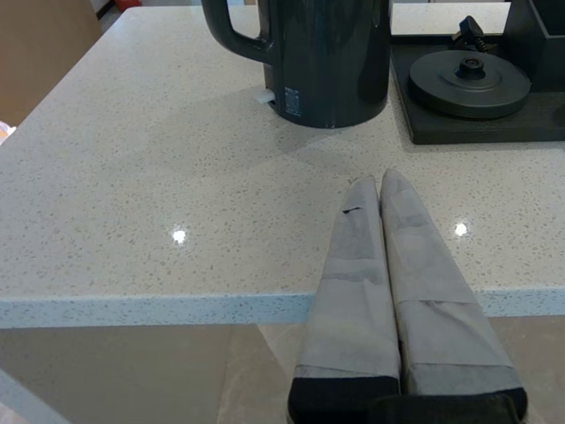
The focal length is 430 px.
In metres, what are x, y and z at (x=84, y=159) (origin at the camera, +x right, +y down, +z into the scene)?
(-0.196, -0.052, 0.456)

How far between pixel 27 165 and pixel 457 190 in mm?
421

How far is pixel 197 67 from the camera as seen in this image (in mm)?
582

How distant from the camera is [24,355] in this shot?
0.443 meters

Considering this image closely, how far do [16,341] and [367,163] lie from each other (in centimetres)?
37.4

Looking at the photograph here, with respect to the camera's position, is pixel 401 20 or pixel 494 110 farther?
pixel 401 20

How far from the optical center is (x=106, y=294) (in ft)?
1.083

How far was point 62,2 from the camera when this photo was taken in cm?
174.6

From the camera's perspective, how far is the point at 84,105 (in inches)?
21.07

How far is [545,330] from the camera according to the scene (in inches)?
44.11

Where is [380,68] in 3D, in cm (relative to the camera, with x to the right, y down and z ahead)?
(9.8, -14.4, 41.6)

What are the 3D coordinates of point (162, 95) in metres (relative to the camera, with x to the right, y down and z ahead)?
(-0.142, -0.141, 0.535)

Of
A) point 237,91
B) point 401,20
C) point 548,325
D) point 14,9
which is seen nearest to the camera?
point 237,91

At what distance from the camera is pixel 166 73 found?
0.576 metres

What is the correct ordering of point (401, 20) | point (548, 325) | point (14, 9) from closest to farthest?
point (401, 20), point (548, 325), point (14, 9)

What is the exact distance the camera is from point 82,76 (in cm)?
58.9

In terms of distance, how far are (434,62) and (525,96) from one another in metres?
0.114

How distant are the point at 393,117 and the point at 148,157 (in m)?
0.261

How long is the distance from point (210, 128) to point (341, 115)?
0.477 feet

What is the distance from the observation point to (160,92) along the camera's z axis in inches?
21.29

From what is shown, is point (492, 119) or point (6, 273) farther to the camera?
point (492, 119)

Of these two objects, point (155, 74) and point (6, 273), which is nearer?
point (6, 273)

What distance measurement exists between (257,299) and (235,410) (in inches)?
34.89
